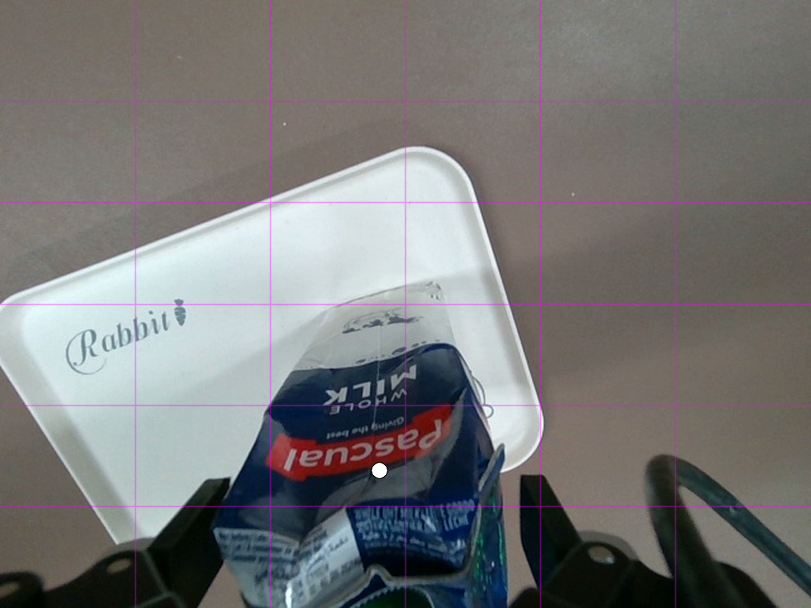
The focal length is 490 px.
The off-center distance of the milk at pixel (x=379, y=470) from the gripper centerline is 0.1in right.
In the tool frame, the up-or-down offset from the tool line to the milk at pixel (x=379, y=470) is 0.8in up.
